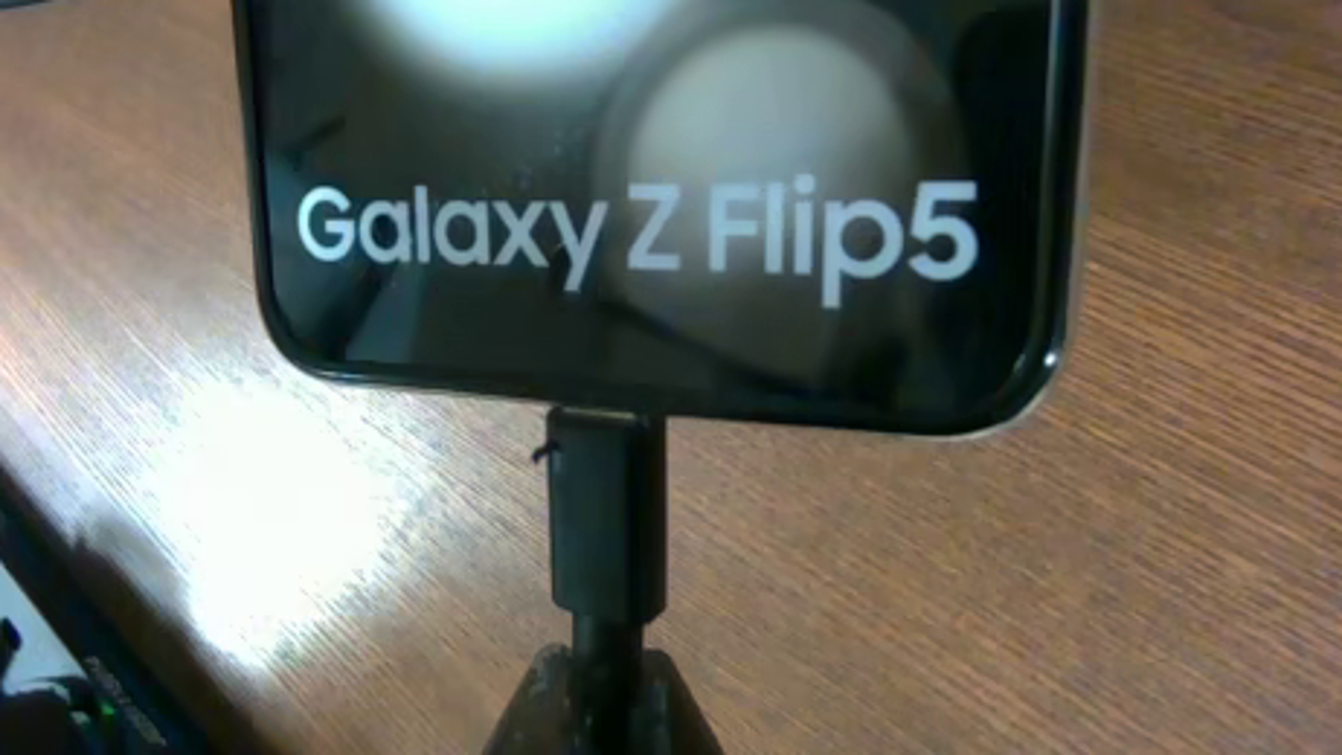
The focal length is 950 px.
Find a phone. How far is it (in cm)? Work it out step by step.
Position in the image: (666, 74)
Edge pixels: (248, 130), (1082, 130)
Apparent size = 1082 - 248 = 834 px
Real size ~ 6.5 cm
Distance = focal length * real size / apparent size = 950 * 6.5 / 834 = 7.4 cm
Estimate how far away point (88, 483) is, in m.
0.366
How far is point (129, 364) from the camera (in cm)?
36.8
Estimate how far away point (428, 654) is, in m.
0.281
